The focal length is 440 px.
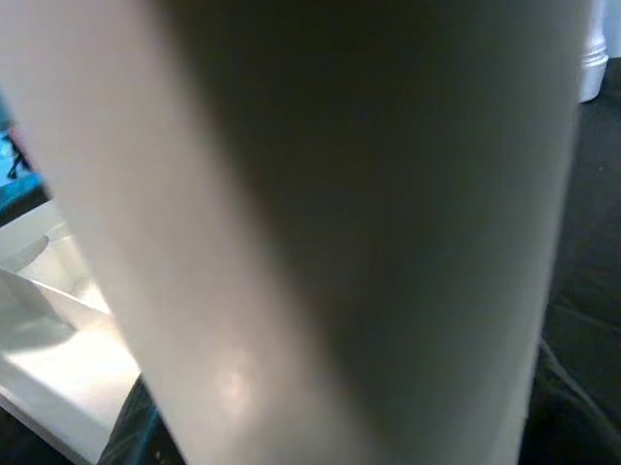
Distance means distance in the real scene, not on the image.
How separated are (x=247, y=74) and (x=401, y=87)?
0.024 m

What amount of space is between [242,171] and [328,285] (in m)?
0.024

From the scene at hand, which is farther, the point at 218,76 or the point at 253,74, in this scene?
the point at 218,76

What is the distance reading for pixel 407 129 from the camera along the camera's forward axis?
69 millimetres

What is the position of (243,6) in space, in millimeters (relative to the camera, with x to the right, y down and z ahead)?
(-12, -39, 75)

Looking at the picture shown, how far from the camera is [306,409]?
0.228 ft

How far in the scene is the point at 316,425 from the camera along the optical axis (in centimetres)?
6.9

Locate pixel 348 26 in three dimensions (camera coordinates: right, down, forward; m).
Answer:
(0.005, -0.029, 0.062)

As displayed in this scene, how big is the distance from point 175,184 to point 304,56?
30 mm

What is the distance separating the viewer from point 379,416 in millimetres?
70

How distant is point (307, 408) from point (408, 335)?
2.1cm

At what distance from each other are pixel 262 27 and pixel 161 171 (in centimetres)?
2.8

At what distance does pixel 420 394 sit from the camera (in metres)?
0.072

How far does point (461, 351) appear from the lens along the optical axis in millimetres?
79

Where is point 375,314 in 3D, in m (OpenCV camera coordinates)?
(0.011, 0.014, 0.072)

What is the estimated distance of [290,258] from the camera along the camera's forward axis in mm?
72

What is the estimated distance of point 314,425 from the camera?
0.226 feet

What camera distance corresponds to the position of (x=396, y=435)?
70 mm

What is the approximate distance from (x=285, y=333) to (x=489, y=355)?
0.131 feet
